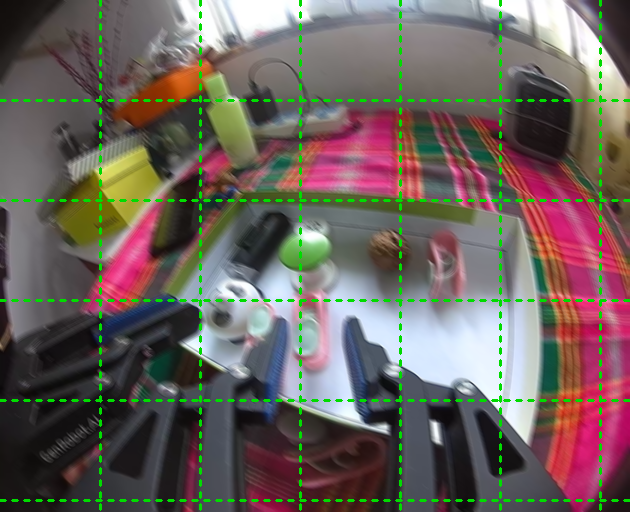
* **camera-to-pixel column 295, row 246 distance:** 16.0 centimetres
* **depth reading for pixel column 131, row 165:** 34.1 centimetres
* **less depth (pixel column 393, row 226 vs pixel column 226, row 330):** Pixel column 226, row 330
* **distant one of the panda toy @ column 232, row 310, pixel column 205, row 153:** Pixel column 205, row 153
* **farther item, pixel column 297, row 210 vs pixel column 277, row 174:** Pixel column 277, row 174
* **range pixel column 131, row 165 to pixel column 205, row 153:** 17.7 centimetres
